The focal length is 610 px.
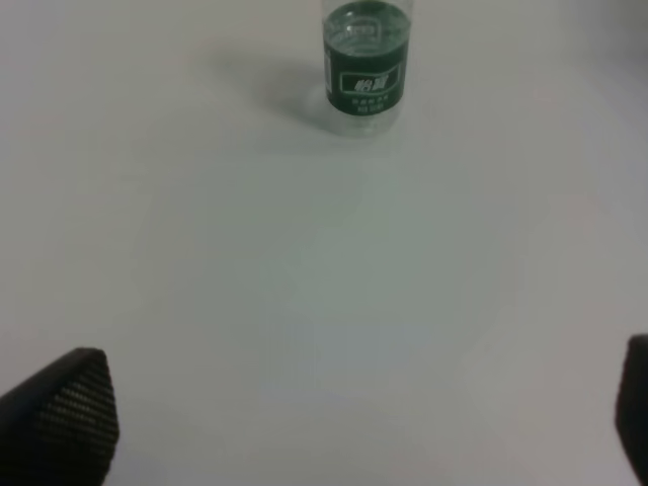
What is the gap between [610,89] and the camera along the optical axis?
49.9 centimetres

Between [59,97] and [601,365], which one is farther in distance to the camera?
[59,97]

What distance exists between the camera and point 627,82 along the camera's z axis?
0.505 m

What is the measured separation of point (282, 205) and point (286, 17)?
0.742 ft

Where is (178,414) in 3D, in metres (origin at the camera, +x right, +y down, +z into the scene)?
(-0.081, 0.091, 0.334)

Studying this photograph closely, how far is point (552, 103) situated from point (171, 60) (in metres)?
0.318

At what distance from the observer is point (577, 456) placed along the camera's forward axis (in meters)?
0.112

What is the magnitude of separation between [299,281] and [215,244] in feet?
0.211

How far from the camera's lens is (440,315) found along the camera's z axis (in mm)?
376

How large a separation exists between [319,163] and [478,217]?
0.122 m

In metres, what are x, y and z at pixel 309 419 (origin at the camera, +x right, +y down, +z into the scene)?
(-0.011, 0.094, 0.333)

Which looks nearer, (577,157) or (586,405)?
(586,405)

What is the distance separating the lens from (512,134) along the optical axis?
47.1 cm

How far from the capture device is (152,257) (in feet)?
1.317

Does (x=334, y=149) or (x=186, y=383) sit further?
(x=334, y=149)

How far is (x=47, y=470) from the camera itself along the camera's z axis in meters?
0.080

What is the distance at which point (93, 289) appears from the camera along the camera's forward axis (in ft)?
1.264

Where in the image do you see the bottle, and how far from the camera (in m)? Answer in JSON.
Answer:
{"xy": [368, 63], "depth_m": 0.409}
